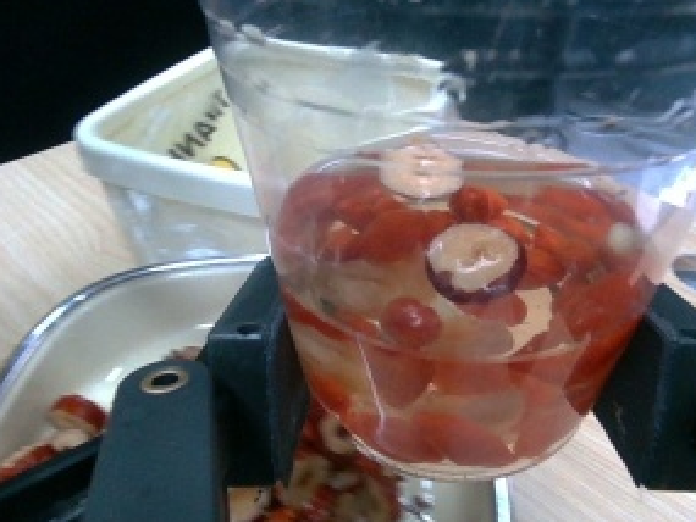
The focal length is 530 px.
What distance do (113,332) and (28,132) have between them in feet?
3.474

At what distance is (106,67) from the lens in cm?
117.2

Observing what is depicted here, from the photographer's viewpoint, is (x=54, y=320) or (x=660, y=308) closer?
(x=660, y=308)

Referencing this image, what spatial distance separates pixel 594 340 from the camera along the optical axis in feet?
0.224

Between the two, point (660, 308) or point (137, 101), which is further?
point (137, 101)

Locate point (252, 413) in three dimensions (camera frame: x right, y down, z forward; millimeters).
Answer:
(-13, 21, 74)

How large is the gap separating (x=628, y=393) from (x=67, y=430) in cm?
15.7

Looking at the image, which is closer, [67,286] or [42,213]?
[67,286]

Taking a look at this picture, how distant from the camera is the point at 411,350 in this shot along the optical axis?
0.067m

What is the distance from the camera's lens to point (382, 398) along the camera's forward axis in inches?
2.93

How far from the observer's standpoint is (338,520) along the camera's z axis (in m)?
0.142

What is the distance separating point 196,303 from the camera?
0.204 meters

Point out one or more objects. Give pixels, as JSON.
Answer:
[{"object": "clear plastic cup", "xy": [448, 274]}]

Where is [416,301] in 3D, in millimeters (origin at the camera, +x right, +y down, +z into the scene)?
(8, 5, 63)

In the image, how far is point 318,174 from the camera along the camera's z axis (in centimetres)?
5.9

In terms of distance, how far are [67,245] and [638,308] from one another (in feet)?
1.448

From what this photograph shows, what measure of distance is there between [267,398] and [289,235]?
0.91 inches

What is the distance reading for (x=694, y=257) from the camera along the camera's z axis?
0.402m
